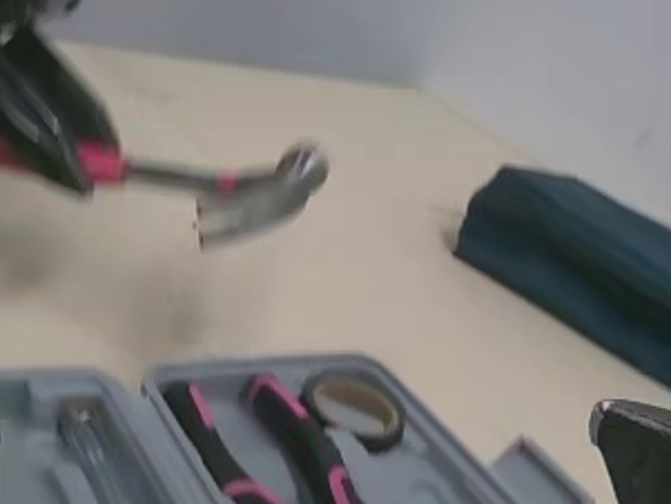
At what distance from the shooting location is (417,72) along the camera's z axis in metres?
0.95

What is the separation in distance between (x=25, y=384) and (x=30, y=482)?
0.137 feet

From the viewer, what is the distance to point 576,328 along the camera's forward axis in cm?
55.0

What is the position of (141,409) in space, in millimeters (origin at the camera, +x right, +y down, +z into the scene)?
(-70, 56, 303)

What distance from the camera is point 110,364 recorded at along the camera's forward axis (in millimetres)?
348

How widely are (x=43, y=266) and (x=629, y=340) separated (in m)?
0.34

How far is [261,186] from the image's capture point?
0.36 m

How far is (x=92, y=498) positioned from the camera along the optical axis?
0.872 ft

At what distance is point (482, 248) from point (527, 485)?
269mm

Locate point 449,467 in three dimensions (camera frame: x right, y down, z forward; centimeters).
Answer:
(4.4, 8.5, 34.4)

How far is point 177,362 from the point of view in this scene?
338 mm

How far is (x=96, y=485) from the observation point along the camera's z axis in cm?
27.1

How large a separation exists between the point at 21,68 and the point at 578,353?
34.6 cm

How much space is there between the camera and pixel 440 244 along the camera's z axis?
606 mm

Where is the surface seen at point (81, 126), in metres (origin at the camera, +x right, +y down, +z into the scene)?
(-0.109, -0.053, 0.368)

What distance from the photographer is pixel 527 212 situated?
57.4 centimetres
